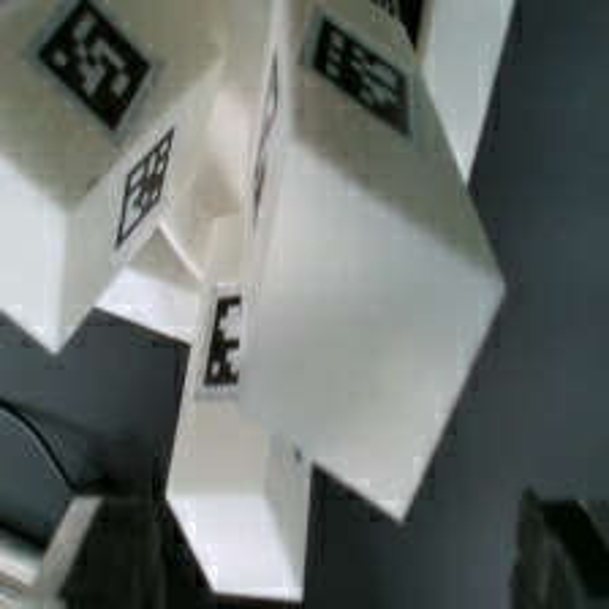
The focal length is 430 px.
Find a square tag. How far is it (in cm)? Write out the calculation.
Pixel: (91, 58)
Edge pixels: (71, 96), (130, 36)
Apparent size = √((130 − 71)² + (96 − 36)²) = 84 px
True size ≈ 2.1 cm
Depth = focal length × true size / apparent size = 430 × 2.1 / 84 = 10.8 cm
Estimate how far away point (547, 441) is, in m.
0.23
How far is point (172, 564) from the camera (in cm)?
37.8
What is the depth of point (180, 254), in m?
0.18
